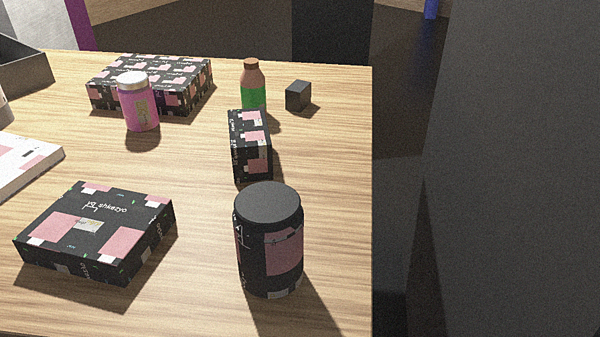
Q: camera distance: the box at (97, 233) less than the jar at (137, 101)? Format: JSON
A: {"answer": true}
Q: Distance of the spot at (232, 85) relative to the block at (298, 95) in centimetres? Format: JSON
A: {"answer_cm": 21}
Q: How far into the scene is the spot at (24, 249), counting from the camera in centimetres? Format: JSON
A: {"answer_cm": 58}
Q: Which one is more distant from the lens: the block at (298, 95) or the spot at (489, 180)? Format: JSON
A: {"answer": "block at (298, 95)"}
